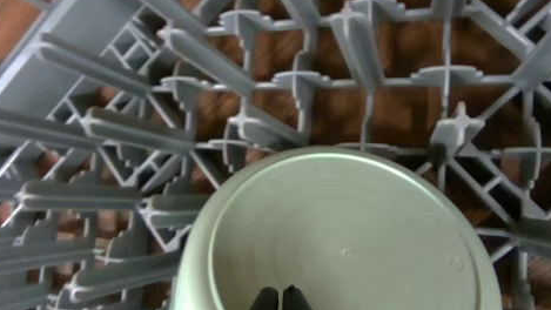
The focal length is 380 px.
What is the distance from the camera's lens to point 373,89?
0.20 metres

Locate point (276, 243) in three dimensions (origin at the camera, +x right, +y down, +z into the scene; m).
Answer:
(0.000, 0.029, 0.124)

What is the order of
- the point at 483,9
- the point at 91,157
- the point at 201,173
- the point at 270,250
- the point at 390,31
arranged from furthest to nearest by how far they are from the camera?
the point at 91,157, the point at 201,173, the point at 390,31, the point at 483,9, the point at 270,250

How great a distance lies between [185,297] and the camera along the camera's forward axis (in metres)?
0.11

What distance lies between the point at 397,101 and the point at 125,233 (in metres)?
0.18

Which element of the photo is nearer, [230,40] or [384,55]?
[384,55]

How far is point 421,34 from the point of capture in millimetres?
204

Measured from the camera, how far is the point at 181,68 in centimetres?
23.9

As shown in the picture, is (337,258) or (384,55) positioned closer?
(337,258)

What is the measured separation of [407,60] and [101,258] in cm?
22.9

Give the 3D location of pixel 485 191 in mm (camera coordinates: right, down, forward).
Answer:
(99, 17, 177)

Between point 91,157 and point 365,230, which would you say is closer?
point 365,230

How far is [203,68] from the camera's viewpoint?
0.654 ft

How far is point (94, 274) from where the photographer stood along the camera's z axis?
0.17 meters

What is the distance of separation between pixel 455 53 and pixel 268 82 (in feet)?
0.33

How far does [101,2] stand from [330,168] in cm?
20.0

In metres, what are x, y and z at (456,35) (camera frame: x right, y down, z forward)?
(0.094, -0.062, 0.198)

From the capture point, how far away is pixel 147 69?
0.825 feet

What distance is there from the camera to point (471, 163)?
185 mm

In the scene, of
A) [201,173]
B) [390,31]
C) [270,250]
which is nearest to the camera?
[270,250]

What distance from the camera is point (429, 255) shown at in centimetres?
12.1

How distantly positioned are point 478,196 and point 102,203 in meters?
0.21

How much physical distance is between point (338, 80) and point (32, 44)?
19.1 centimetres
